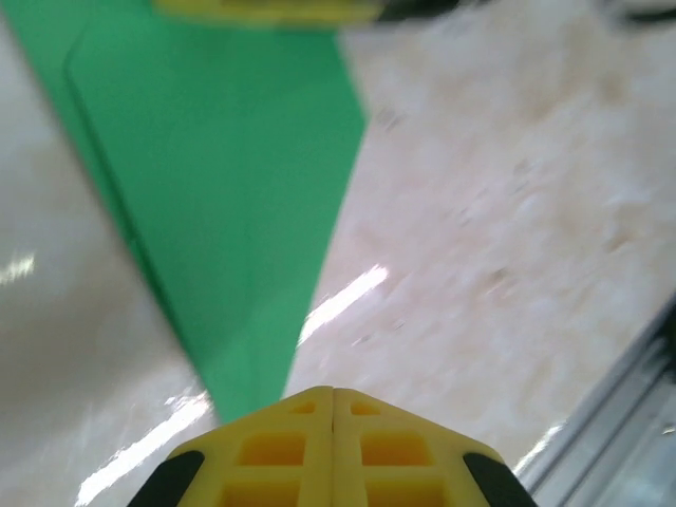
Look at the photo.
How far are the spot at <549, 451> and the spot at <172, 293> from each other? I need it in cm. Around 22.3 cm.
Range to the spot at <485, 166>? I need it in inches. Somewhere near 7.4 in.
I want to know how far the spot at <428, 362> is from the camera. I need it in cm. 18.1 cm or so.
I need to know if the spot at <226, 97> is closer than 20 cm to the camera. yes
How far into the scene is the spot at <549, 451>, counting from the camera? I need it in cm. It's 23.1 cm away.
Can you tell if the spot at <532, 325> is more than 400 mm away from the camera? no
